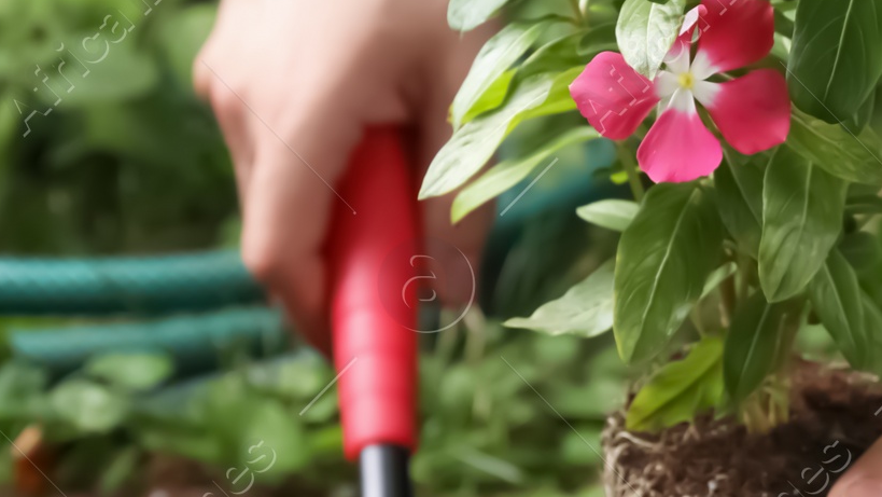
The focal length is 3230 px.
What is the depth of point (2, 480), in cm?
109.2
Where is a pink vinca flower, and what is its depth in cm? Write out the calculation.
Location: (693, 91)
Edges: (602, 137), (773, 44)
Apparent size = sqrt((773 - 602)^2 + (137 - 44)^2) = 195 px
Actual size ≈ 3.9 cm
Distance = focal length * actual size / apparent size = 3230 * 3.9 / 195 = 64.6 cm
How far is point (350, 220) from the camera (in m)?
0.877
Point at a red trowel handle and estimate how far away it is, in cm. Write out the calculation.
Location: (375, 290)
Edges: (375, 124), (375, 445)
Apparent size = 445 - 124 = 321 px
Actual size ≈ 8.7 cm
Distance = focal length * actual size / apparent size = 3230 * 8.7 / 321 = 87.5 cm
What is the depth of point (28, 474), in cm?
107.3
